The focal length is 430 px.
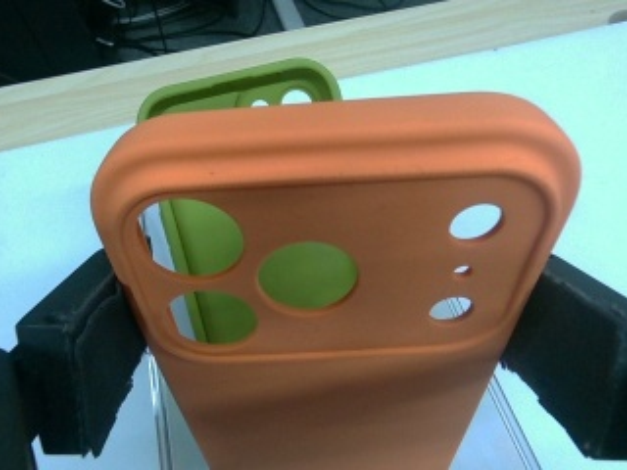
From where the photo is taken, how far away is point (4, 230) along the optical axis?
24.3cm

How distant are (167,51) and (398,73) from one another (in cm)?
127.6

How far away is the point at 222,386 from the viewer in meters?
0.090

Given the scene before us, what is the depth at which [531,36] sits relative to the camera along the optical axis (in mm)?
369

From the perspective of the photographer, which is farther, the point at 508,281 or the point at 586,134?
the point at 586,134

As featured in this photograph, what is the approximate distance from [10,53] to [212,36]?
2.037 ft

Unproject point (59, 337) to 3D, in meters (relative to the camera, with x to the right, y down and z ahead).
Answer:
(-0.038, 0.016, 0.061)

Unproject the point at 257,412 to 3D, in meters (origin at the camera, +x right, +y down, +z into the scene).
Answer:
(-0.013, 0.041, 0.096)

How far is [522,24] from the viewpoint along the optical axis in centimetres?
37.8

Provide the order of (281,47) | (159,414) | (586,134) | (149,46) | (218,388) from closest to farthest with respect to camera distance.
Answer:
(218,388) < (159,414) < (586,134) < (281,47) < (149,46)

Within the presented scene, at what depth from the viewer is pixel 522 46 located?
1.068 feet

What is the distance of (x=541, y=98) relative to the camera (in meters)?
0.296

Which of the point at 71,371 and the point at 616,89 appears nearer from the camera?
the point at 71,371

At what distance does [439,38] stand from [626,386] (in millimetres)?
364

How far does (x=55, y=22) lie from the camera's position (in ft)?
3.271

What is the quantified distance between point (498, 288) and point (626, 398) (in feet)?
0.077

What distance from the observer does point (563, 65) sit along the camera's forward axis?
0.313 metres

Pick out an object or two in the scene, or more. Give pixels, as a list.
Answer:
- orange phone case (337, 265)
- green phone case (234, 100)
